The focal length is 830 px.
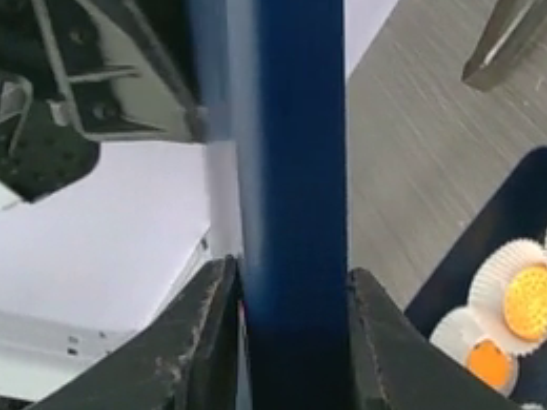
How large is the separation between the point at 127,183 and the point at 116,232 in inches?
2.70

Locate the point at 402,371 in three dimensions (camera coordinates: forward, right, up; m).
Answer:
(0.092, 0.015, -0.019)

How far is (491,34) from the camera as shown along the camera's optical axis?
660 mm

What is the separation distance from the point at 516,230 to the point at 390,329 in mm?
460

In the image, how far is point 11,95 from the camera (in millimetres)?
426

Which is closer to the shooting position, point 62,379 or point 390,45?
point 62,379

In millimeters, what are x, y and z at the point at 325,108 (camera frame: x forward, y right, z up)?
(102, 6, 12)

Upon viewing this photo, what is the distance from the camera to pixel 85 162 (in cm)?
44.4

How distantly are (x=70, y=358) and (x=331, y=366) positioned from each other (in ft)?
1.818

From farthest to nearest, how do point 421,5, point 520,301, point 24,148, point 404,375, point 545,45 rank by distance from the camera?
point 421,5 > point 545,45 > point 520,301 > point 24,148 > point 404,375

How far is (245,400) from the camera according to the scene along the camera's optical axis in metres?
0.129

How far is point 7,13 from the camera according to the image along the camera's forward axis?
37.0 centimetres

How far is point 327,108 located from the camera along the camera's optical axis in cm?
10.2

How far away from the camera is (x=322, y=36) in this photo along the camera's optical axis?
9.8cm

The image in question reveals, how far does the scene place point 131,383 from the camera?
8.9 centimetres

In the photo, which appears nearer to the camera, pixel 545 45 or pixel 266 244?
pixel 266 244

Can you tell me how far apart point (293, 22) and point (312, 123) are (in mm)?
13

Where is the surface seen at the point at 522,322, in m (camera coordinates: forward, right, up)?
(0.526, 0.161, -0.076)

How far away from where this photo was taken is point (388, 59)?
785mm

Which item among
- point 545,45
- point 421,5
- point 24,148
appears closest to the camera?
point 24,148

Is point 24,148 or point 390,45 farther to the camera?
point 390,45

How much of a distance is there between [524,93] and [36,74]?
0.371 m

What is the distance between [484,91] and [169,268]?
51.3 centimetres
